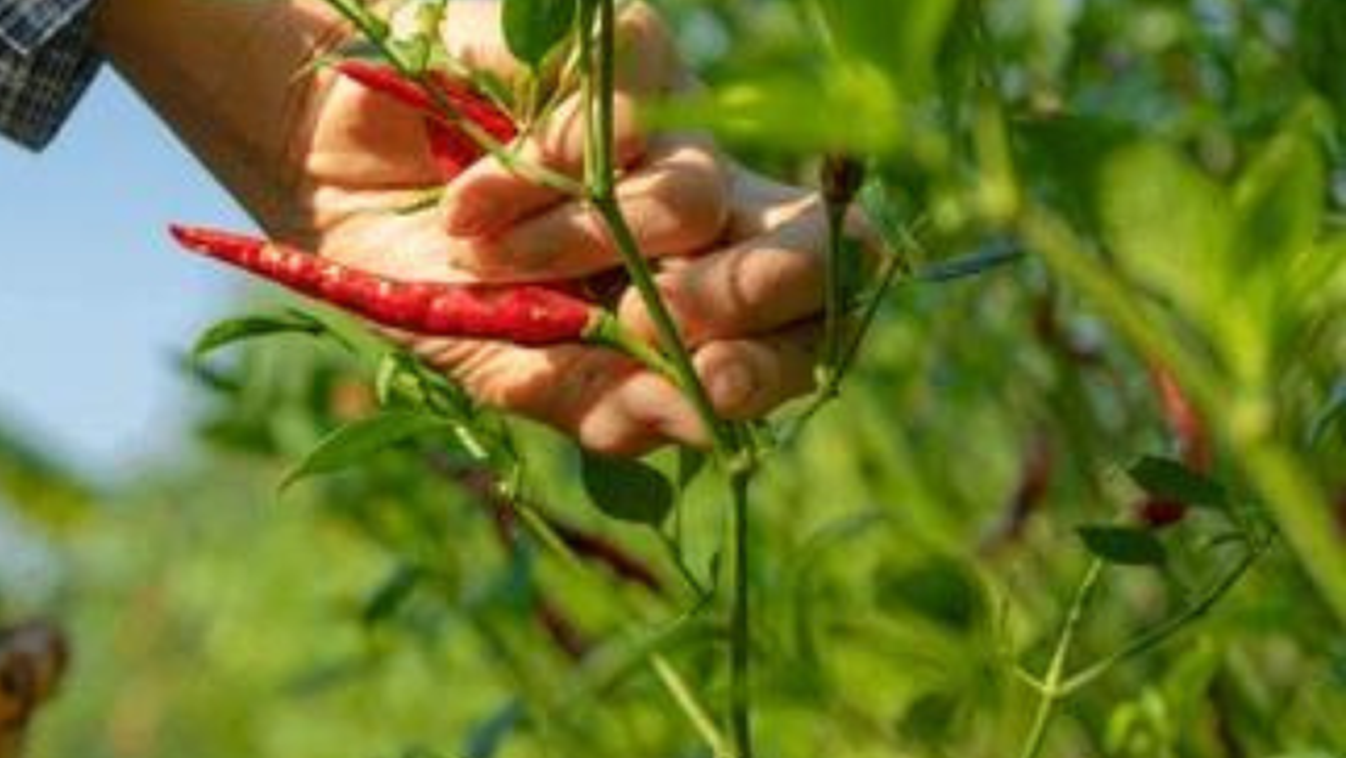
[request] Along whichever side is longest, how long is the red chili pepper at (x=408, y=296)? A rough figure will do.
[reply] 8 cm.
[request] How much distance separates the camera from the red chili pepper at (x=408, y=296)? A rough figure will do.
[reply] 116 cm.
